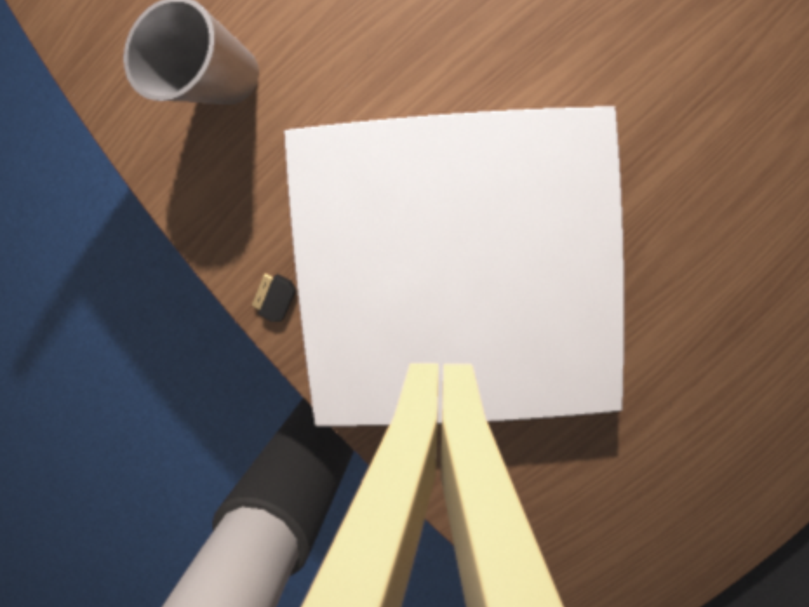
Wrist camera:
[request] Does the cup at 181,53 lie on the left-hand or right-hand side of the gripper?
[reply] From what I can see, left.
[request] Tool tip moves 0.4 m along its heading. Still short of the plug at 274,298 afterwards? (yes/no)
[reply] no
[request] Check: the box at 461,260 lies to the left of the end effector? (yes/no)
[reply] no
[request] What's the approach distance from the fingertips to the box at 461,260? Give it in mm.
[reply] Around 220 mm forward.
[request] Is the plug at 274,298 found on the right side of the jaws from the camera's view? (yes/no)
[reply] no
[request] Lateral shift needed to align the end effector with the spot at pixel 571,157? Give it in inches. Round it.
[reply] Probably 3 in to the right.
